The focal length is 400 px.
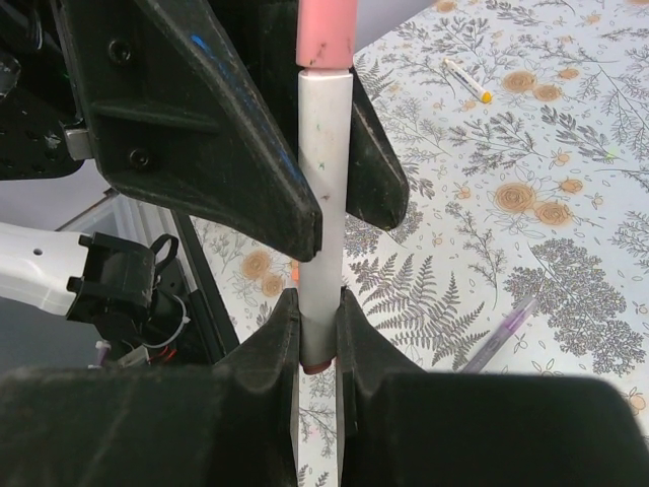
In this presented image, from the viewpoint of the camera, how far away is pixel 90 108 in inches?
4.43

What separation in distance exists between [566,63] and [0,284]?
653 millimetres

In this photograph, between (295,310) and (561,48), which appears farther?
(561,48)

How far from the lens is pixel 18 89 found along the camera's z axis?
0.183 meters

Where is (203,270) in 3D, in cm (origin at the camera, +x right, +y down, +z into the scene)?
(-15.7, 2.9, 51.3)

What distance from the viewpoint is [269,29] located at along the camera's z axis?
0.367ft

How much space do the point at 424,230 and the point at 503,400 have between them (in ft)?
1.366

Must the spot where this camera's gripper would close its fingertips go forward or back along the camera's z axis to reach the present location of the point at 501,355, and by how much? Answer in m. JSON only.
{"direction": "forward", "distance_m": 0.199}

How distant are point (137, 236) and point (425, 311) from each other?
43.6cm

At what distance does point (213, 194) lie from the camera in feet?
0.350

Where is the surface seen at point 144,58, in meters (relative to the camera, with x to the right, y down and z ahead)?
(-0.051, -0.053, 0.111)

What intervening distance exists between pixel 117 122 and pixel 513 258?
1.220 ft

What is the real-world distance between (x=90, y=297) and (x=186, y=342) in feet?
0.449

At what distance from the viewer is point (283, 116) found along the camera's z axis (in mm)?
119

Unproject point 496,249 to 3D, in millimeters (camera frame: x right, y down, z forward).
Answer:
(173, 1, 401)

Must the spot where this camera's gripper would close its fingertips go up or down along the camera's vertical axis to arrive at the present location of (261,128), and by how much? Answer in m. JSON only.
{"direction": "up", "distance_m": 0.045}

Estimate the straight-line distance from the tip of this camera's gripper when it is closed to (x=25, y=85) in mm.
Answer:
171

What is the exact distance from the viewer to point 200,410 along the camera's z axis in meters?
0.036

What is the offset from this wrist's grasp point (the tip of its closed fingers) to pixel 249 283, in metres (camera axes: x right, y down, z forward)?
(-0.088, 0.023, 0.328)

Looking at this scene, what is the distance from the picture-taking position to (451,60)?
1.851ft

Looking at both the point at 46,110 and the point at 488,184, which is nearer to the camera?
the point at 46,110

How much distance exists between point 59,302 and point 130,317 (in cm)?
6.0

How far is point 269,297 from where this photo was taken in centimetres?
45.8

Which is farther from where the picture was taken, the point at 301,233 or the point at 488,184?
the point at 488,184

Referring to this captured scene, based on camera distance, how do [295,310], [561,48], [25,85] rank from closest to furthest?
[295,310] < [25,85] < [561,48]

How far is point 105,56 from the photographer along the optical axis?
108mm

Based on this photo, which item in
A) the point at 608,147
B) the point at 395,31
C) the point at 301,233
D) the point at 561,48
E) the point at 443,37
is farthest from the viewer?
the point at 395,31
